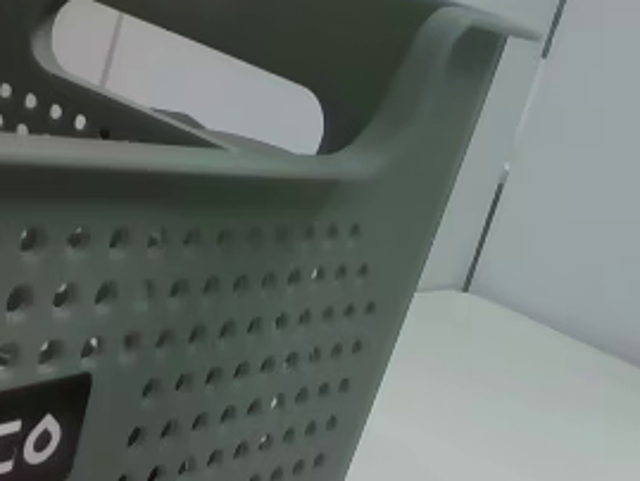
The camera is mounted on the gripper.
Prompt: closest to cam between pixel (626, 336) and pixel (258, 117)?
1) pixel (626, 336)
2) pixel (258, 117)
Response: 2

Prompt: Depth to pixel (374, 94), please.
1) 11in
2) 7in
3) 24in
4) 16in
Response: 4

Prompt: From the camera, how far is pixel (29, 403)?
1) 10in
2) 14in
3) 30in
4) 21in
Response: 1

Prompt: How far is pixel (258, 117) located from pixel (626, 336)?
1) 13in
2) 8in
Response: 1

